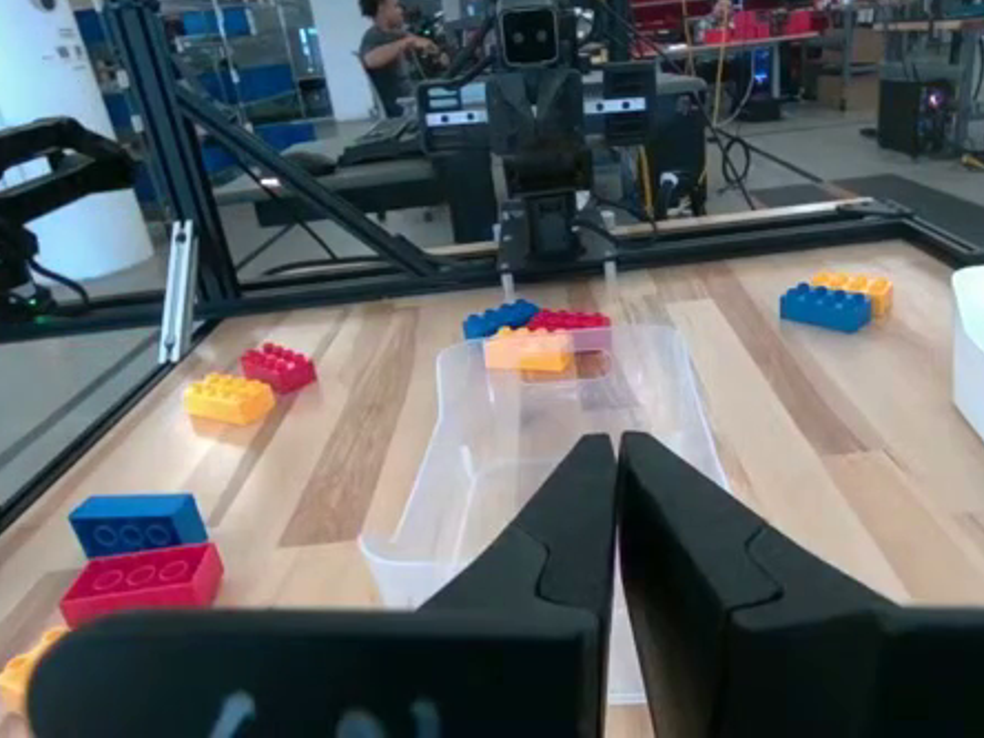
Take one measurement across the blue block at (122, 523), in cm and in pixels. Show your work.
Real size ~ 6.5 cm
Opposite edges: (75, 530), (198, 512)
Size in the image = sqrt((198 - 75)**2 + (530 - 512)**2) = 124 px
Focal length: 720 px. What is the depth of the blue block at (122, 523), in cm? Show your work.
Depth = focal length * real size / size in the image = 720 * 6.5 / 124 = 37.7 cm
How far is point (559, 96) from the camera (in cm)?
53.1
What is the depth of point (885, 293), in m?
0.583
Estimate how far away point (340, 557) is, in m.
0.378
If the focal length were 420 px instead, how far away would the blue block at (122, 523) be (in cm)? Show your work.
Depth = focal length * real size / size in the image = 420 * 6.5 / 124 = 22.0 cm
